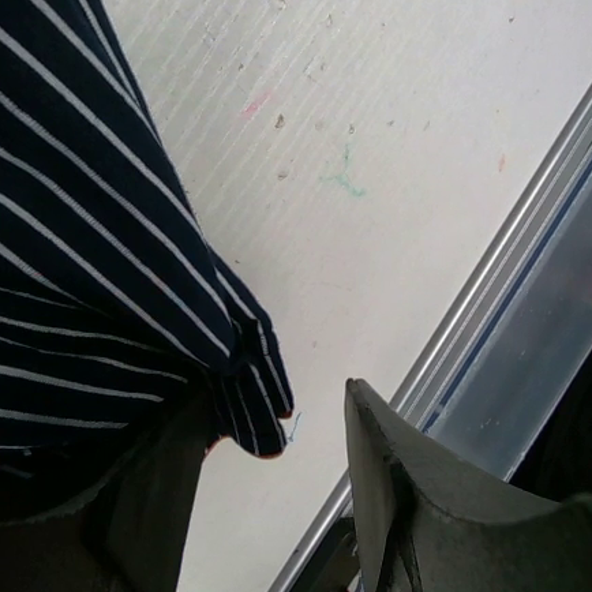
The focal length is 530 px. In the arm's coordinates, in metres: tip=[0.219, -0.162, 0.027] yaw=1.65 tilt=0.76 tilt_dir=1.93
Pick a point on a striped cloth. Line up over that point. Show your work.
Striped cloth: at (45, 291)
Where the gripper would land: (215, 339)
Error right in the image ≈ -0.045 m
Error up in the image ≈ 0.051 m
Image right, in the arm's axes = (cos(yaw), sin(yaw)) = (cos(1.65), sin(1.65)) = (-0.079, 0.997)
Image up, in the arm's axes = (-sin(yaw), cos(yaw)) = (-0.997, -0.079)
Move = error right * image right + error up * image up = -0.045 * (-0.079, 0.997) + 0.051 * (-0.997, -0.079) = (-0.047, -0.049) m
Goal = tip + move = (0.219, -0.162) + (-0.047, -0.049) = (0.172, -0.211) m
Distance to move = sqrt((-0.047)^2 + (-0.049)^2) = 0.068 m
Lined up before the move (within 0.02 m)? 0.068 >= 0.02, so no
